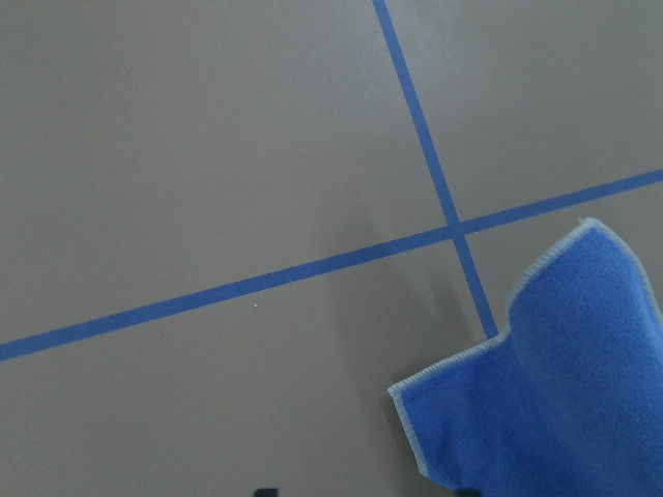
pixel [83, 429] z distance from camera: 0.296 metres.
depth diff pixel [450, 138] - pixel [36, 419]: 0.093 metres.
3D distance between pixel [287, 25] and pixel [402, 476]: 0.344 metres.
viewer distance to pixel [402, 476]: 0.324 metres.
camera-to-pixel [287, 25] distance: 0.379 metres.
depth of pixel [330, 456]: 0.318 metres.
point-to-point distance pixel [36, 419]–pixel [330, 456]: 0.184 metres.
camera depth of pixel [205, 427]: 0.308 metres.
